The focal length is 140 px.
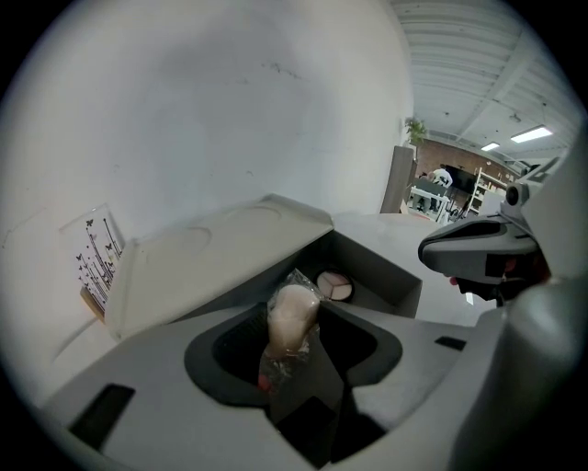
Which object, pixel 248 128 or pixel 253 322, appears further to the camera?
pixel 248 128

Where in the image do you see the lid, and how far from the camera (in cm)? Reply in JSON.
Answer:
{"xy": [207, 267], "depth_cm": 10.8}

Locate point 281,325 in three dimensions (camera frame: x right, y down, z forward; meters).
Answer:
(-0.008, 0.063, 0.088)

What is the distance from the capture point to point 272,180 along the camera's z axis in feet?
0.794

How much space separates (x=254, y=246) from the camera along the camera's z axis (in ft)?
0.443

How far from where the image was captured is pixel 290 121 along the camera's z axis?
0.212 m

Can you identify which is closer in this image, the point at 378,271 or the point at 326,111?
the point at 378,271

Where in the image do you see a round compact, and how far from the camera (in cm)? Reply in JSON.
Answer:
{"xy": [335, 286], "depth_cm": 15.0}

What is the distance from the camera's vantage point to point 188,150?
0.444 ft

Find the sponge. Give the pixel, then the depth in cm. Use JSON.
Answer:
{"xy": [292, 317], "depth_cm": 9.2}

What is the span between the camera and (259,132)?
18.7 centimetres

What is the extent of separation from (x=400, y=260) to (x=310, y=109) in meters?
0.314

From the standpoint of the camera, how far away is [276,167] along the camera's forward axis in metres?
0.236

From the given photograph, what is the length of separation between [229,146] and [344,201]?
1.313 feet

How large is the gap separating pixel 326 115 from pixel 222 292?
15.11 inches

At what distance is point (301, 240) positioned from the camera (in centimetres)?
14.6

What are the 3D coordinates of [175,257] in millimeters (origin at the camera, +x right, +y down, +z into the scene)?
(-117, 21, 114)

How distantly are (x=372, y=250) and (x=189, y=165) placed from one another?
249 millimetres

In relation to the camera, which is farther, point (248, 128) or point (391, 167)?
point (391, 167)

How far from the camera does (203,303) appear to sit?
8.3 centimetres
